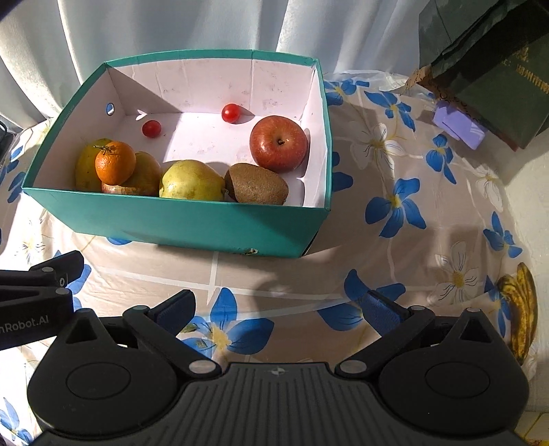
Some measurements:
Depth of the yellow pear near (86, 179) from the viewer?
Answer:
8.9 inches
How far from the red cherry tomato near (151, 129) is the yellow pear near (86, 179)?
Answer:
4.5 inches
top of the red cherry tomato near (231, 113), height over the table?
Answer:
0.9 inches
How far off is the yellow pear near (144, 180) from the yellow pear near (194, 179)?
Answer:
2.2 inches
